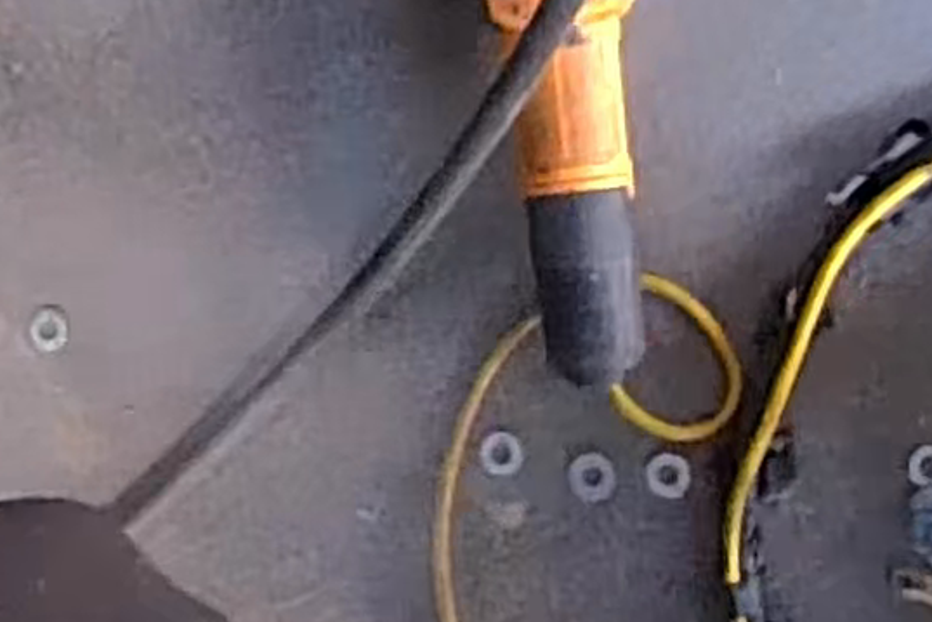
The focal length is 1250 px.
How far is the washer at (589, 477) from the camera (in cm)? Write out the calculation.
Edges: (591, 451), (591, 504)
Real size ≈ 2.9 cm
Size in pixels = 504 - 451 = 53 px
Depth = focal length · real size / size in pixels = 1250 · 2.9 / 53 = 68.4 cm
